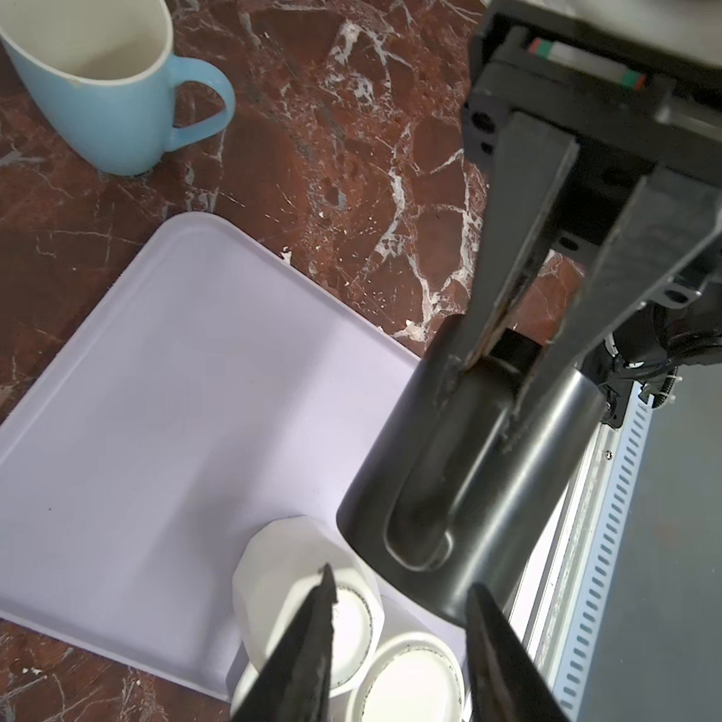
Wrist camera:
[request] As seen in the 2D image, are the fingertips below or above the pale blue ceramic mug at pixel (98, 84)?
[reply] below
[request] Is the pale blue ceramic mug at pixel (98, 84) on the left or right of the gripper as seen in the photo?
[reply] left
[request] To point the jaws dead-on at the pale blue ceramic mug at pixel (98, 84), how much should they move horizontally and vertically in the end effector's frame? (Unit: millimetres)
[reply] left 156; up 114
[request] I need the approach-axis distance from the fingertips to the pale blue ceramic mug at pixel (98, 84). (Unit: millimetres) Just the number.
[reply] 192
